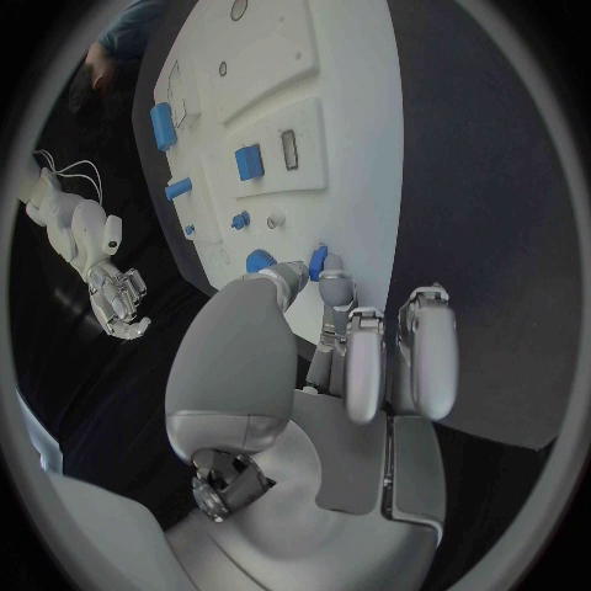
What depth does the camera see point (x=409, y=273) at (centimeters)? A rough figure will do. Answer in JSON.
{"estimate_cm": 11}
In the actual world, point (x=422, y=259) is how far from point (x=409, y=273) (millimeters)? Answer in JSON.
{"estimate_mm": 14}
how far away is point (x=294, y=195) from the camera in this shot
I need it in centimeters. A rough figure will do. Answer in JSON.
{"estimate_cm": 13}
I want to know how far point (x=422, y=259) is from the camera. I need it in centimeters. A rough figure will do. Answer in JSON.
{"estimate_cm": 10}
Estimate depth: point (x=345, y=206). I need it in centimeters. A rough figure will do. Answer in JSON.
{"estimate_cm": 11}
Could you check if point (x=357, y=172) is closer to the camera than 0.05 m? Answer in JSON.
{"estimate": false}
